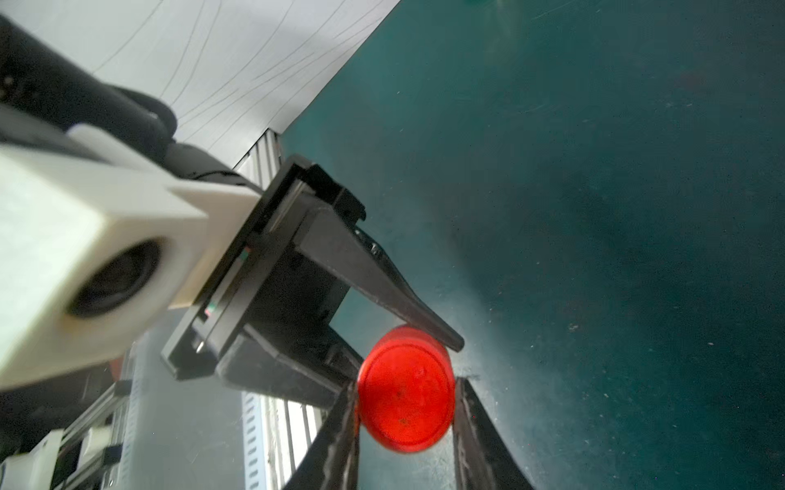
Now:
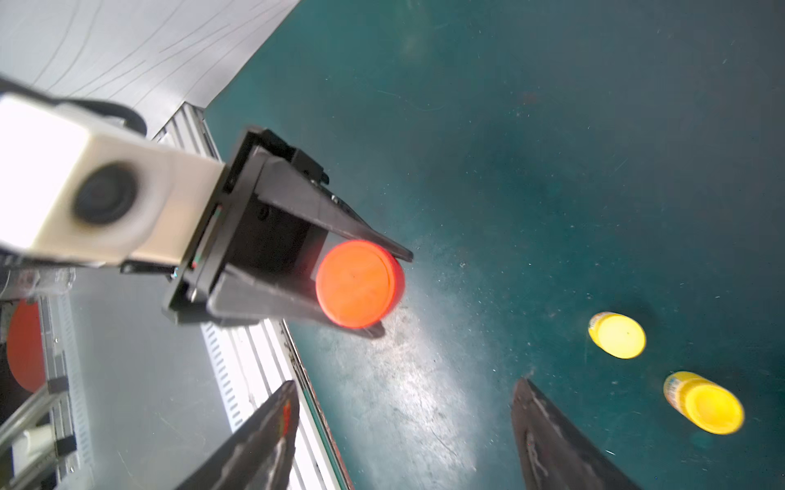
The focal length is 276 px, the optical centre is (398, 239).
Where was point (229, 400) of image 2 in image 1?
[250, 452]
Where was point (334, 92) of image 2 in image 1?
[403, 105]
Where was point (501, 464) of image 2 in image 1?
out of view
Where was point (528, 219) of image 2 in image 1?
[699, 264]
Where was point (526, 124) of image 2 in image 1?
[685, 118]
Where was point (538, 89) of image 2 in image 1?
[704, 67]
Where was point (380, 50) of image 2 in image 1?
[460, 54]
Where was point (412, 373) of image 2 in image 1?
hidden
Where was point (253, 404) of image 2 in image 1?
[271, 466]
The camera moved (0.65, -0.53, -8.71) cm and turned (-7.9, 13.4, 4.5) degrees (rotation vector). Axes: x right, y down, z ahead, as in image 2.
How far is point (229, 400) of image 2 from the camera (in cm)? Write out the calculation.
In image 1: (250, 452)
Lens distortion: small, but non-square pixels can throw off triangulation
Estimated depth ≈ 41.7 cm
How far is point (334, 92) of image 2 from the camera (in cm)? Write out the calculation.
In image 1: (403, 105)
Lens distortion: small, but non-square pixels can throw off triangulation
Estimated depth ≈ 43.7 cm
